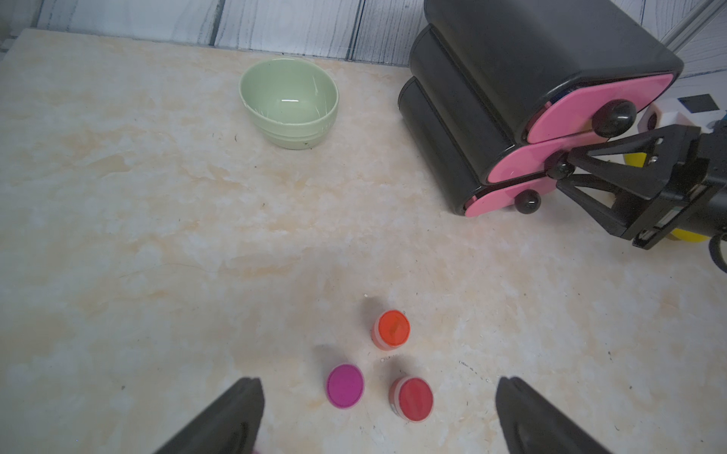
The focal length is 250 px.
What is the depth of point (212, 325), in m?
0.234
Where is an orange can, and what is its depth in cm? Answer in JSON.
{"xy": [390, 331], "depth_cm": 23.2}
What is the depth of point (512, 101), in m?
0.221
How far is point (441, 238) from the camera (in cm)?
31.8
